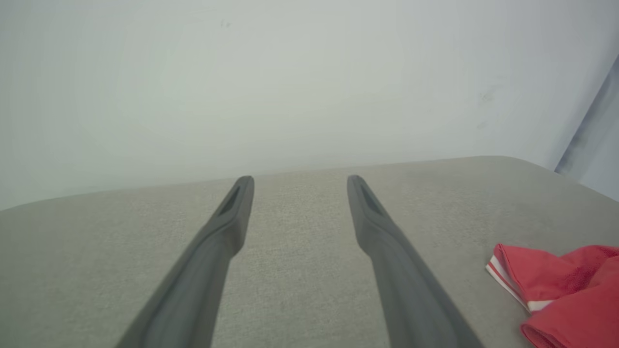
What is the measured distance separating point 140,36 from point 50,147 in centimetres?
33.2

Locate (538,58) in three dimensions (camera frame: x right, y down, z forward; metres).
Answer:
(0.695, -0.315, 0.677)

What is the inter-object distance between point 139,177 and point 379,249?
67.4 cm

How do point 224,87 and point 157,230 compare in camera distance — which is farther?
point 224,87

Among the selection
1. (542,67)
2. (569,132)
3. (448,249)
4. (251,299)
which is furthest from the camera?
(569,132)

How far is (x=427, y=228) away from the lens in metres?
0.31

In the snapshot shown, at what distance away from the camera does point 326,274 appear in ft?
0.80

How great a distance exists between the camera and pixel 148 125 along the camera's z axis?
534 mm

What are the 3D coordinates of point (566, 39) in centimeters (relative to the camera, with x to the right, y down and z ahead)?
(78.3, -37.5, 66.8)

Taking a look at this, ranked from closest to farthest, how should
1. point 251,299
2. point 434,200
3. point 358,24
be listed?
point 251,299
point 434,200
point 358,24

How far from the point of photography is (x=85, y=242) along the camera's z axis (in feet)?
0.91

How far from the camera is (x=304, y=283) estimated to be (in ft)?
0.77

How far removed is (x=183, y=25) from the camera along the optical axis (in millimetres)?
462

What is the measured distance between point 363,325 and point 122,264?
253 millimetres

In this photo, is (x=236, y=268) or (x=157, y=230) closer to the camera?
(x=236, y=268)

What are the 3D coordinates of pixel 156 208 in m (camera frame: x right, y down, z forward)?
(-0.218, 0.064, 0.345)

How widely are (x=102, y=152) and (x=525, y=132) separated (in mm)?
1268

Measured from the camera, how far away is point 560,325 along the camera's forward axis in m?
0.18

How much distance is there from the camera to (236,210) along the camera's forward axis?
0.08 meters

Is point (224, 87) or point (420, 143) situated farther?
point (420, 143)

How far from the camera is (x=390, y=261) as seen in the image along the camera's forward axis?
0.07 metres

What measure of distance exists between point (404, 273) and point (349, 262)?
213mm

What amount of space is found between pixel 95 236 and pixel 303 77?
0.47 meters
